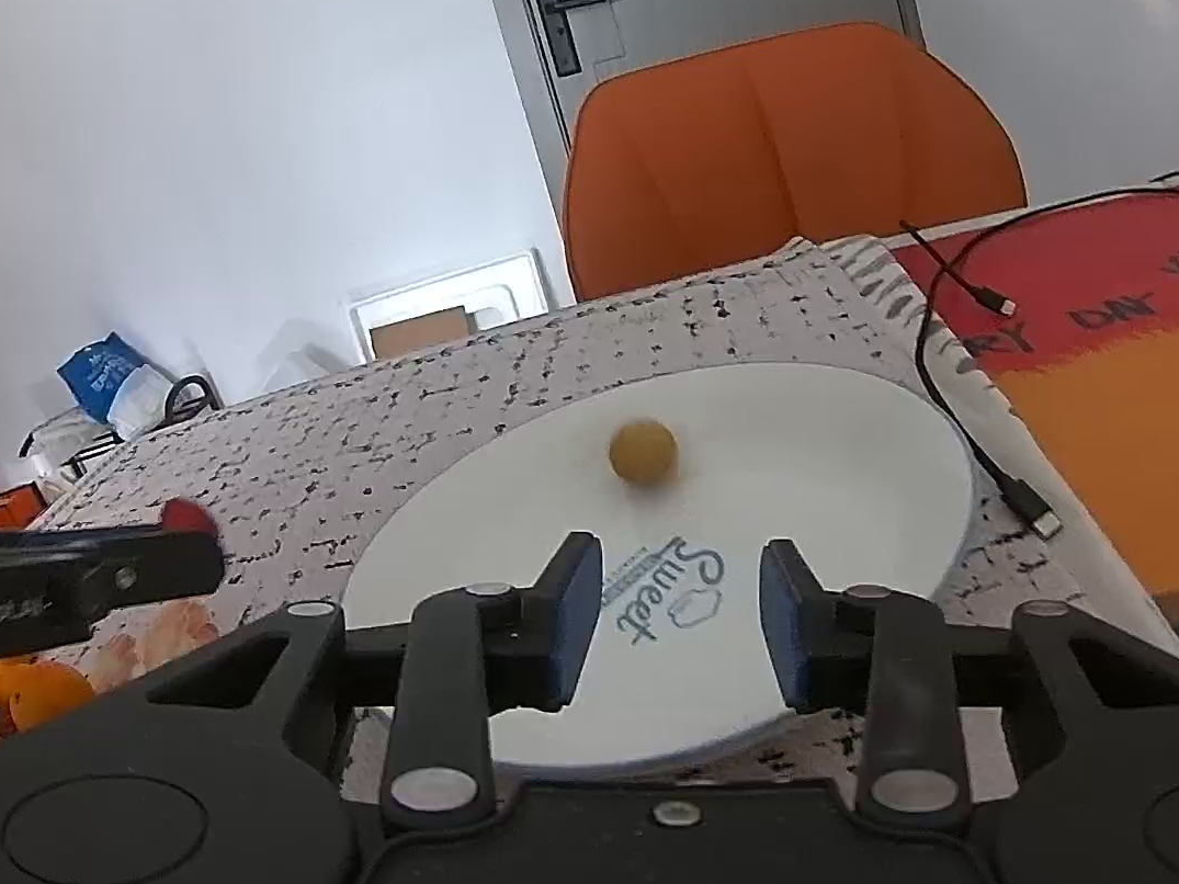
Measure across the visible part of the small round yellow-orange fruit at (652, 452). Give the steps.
Physical size: about 2.7 cm
Endpoints: (609, 452), (677, 452)
Size in the image = 677 - 609 = 68 px
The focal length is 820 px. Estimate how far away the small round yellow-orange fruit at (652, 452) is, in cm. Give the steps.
Distance from the camera = focal length * physical size / size in the image = 820 * 2.7 / 68 = 32.6 cm
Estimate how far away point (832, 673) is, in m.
0.09
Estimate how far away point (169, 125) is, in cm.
165.3
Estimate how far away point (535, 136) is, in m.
1.72
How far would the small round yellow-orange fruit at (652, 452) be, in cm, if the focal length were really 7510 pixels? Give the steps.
Distance from the camera = focal length * physical size / size in the image = 7510 * 2.7 / 68 = 298.2 cm
